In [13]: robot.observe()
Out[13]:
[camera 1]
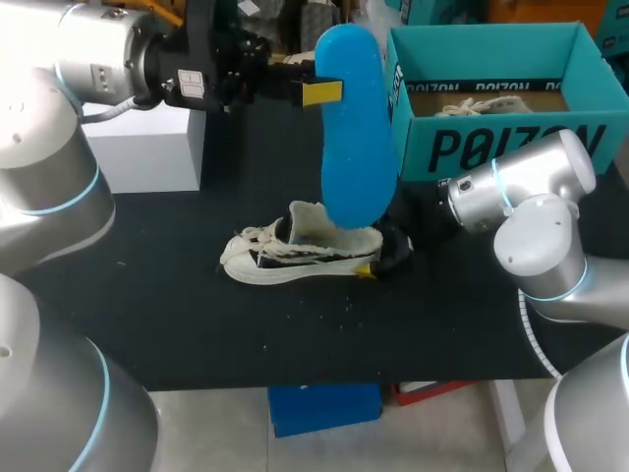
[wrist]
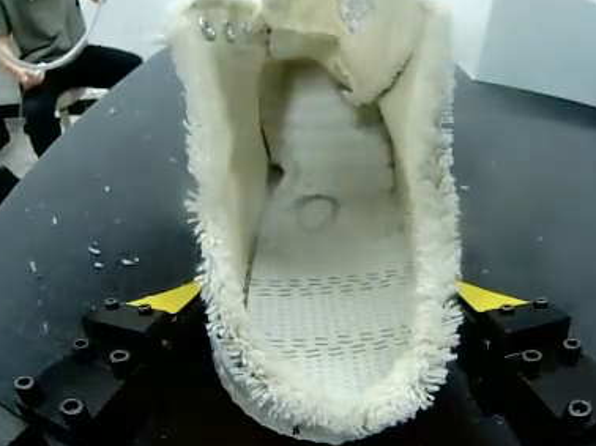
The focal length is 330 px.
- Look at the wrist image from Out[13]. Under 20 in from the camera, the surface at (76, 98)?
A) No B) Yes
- A)
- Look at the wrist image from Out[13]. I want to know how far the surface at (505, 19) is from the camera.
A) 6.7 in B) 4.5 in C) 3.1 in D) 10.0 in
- D)
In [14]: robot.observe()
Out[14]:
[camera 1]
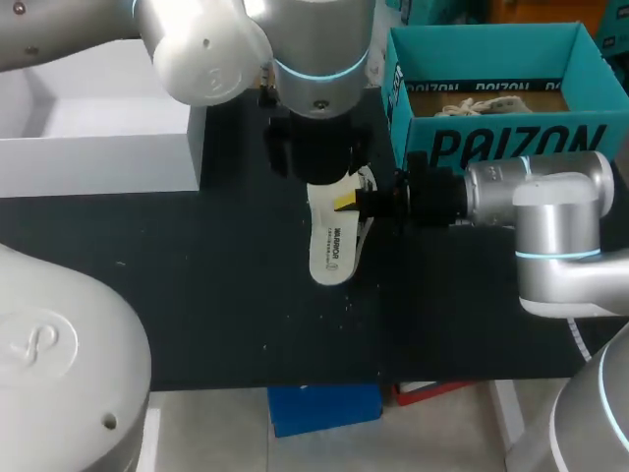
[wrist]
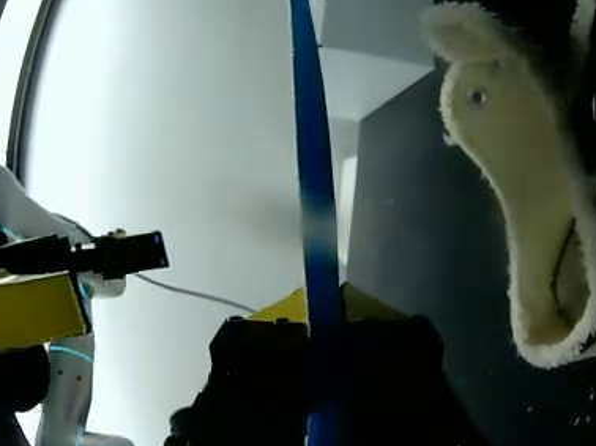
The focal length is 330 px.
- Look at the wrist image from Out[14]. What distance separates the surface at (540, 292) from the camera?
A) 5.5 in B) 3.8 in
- A)
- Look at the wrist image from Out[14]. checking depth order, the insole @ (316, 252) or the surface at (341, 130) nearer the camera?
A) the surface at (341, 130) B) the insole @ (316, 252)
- B)
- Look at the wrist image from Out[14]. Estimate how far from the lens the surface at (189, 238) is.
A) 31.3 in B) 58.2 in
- B)
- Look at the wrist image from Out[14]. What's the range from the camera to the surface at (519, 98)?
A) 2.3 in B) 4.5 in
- B)
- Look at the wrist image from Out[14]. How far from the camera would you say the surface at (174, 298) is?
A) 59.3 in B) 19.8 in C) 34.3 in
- A)
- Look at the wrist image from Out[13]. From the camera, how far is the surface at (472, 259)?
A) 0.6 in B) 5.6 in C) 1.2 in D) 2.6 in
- B)
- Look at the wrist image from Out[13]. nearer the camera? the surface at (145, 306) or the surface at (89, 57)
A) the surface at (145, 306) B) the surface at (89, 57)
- A)
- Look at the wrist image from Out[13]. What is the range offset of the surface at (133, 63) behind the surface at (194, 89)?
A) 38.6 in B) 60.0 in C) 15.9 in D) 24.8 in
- A)
